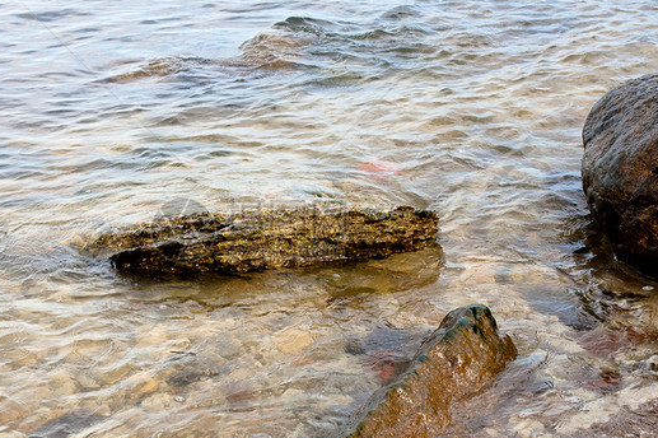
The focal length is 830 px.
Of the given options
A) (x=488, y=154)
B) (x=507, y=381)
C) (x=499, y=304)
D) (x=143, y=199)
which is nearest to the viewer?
(x=507, y=381)

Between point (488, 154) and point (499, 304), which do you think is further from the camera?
point (488, 154)

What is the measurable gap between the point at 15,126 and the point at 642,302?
18.8ft

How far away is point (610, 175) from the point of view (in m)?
5.29

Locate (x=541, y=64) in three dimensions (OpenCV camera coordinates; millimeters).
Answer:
(2164, -1584, 8765)

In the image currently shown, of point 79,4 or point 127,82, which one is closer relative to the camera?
point 127,82

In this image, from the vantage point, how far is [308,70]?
8935mm

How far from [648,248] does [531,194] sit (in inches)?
53.1

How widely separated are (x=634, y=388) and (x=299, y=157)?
137 inches

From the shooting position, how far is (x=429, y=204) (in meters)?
6.25

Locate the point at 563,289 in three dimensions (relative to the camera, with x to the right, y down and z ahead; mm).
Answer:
(1395, 425, 5117)

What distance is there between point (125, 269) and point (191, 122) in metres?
2.64

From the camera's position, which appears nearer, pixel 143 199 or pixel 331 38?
pixel 143 199

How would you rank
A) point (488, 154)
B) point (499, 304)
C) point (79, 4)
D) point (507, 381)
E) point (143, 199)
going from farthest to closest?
point (79, 4) → point (488, 154) → point (143, 199) → point (499, 304) → point (507, 381)

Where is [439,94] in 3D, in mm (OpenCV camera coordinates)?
(1063, -1201, 8182)

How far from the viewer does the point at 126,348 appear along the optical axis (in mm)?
4619

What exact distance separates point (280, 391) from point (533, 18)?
23.9ft

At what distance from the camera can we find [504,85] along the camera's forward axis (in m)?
8.30

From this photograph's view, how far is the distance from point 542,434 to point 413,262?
1.85 metres

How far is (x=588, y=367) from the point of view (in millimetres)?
4327

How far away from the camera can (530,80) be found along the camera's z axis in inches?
330

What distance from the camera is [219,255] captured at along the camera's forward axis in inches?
209

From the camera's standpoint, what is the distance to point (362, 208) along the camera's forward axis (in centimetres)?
552
